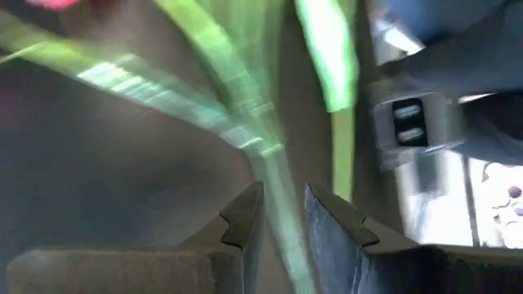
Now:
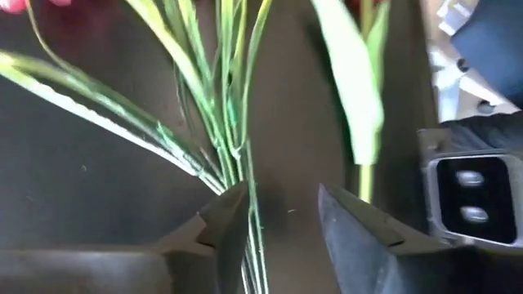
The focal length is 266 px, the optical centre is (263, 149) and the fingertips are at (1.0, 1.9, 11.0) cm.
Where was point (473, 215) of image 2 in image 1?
[406, 137]
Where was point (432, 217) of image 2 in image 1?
[381, 143]
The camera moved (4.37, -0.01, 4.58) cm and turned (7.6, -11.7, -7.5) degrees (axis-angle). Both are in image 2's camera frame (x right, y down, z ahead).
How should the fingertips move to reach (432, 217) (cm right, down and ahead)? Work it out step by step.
Match in image 1: (381, 143)
Lens distortion: small
With the camera's turn undone = (381, 143) rotated by (-7.6, 11.7, 7.5) degrees = (452, 201)
Shift in x = 452 - 432 = 20 px
Pixels from centre = 452 - 263 = 189 px
Depth = (focal length * move right - pixels from centre * move ahead) / shift = (266 * 4.37 - 189 * 4.58) / 20 = (1162.42 - 865.62) / 20 = 296.8 / 20 = 14.8 cm
Right of the camera ~ 9.6 cm
Down from the camera ~ 3.8 cm
From the fingertips = (right, down, depth) - fingertips = (9.6, 3.8, 14.8) - (1.0, 1.9, 11.0) = (8.6, 1.9, 3.8) cm
Would closing now pinch that exact spot? no
